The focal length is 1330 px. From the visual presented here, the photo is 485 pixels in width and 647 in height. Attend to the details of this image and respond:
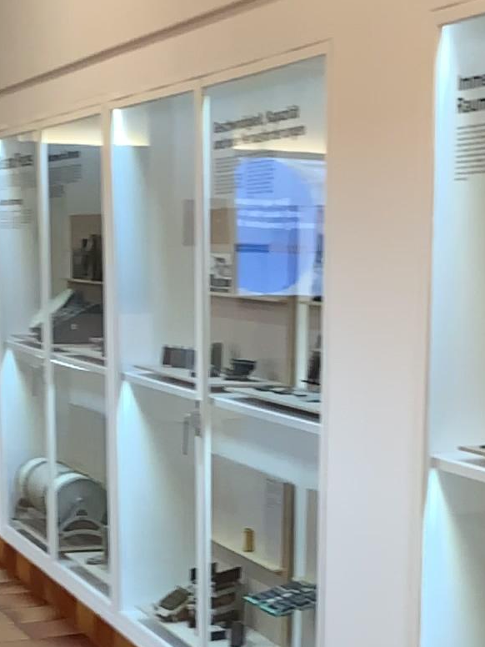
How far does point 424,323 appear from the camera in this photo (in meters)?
3.18

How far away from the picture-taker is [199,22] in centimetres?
425

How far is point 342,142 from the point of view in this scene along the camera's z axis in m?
3.35

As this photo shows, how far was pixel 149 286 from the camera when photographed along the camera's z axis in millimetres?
4874

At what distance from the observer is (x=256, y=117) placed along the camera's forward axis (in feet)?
15.4

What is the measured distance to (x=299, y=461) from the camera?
3999mm

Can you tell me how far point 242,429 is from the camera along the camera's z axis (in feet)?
13.7

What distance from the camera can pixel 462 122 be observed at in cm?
322
